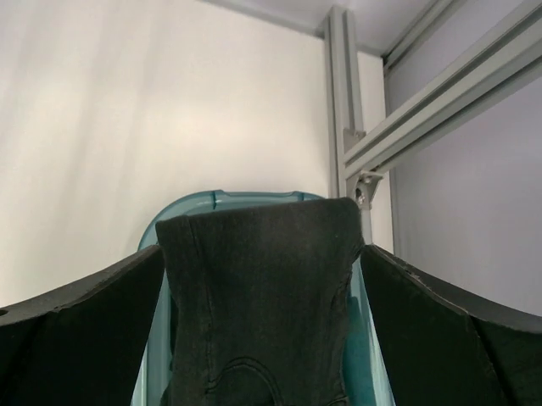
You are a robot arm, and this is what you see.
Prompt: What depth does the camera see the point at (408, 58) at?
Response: Approximately 604 mm.

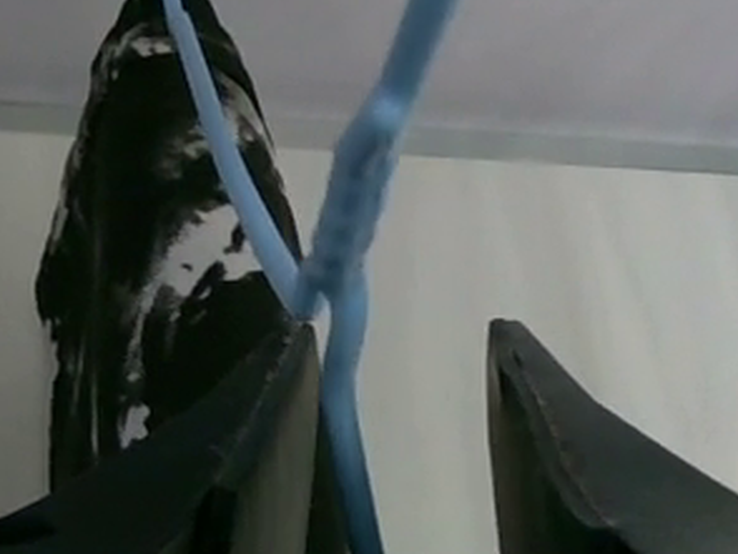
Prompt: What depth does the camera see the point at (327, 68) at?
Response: Approximately 593 mm.

